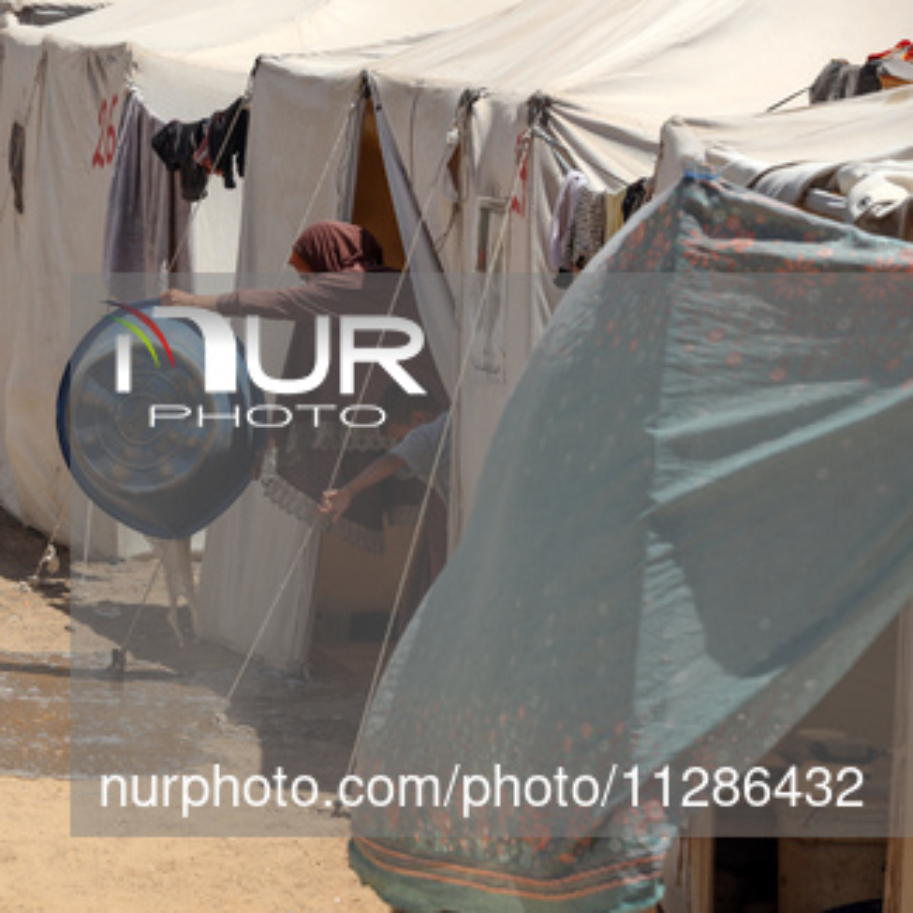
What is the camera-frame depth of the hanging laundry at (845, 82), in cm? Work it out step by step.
Edge pixels: (809, 88), (880, 75)
True size across the view ≈ 19.8 cm
Size in pixels = √((880 - 809)² + (88 - 75)²) = 72 px
Focal length ≈ 3890 px
Distance = focal length · true size / size in pixels = 3890 · 19.8 / 72 = 1069.8 cm
